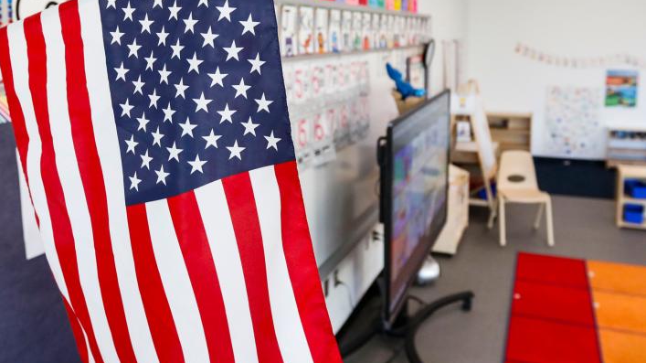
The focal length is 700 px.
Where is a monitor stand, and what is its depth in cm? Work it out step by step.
Location: (409, 336)
Endpoints: (339, 348), (471, 310)
Apparent size = √((471 − 339)² + (348 − 310)²) = 137 px
Real size ≈ 66.5 cm
Depth = focal length × real size ÷ apparent size = 700 × 66.5 ÷ 137 = 339.8 cm
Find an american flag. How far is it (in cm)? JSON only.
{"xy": [182, 220], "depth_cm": 120.6}
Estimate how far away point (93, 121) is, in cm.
123.2
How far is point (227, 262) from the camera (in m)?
1.197
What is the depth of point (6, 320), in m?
1.597
